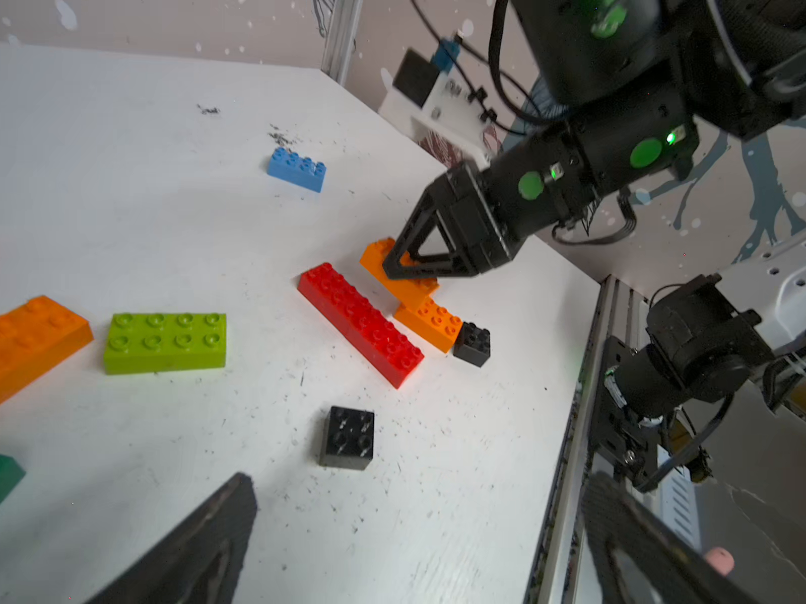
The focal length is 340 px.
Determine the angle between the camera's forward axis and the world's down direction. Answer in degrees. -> 49 degrees
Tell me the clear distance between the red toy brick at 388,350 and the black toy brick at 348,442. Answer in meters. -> 0.046 m
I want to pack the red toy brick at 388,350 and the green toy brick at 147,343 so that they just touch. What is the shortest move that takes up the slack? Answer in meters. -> 0.075 m
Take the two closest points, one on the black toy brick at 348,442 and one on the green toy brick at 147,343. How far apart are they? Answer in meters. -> 0.078 m
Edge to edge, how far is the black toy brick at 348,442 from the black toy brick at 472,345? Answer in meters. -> 0.121 m
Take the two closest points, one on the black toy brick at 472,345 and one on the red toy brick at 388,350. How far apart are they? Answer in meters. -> 0.054 m
